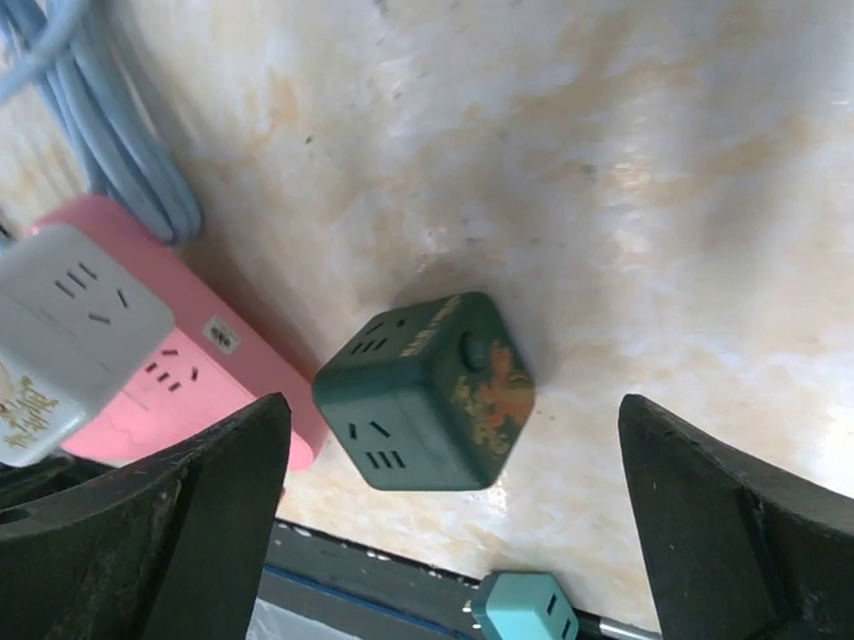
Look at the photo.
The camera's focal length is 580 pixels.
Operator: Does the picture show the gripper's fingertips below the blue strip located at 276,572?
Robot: No.
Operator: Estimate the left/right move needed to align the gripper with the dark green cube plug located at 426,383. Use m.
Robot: Left by 0.010 m.
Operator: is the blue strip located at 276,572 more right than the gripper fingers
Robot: No.
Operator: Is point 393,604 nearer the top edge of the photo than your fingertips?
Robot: No.
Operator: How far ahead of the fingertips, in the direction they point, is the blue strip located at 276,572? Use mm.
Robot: 63 mm.
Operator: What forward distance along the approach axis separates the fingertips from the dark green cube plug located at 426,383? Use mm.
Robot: 24 mm.
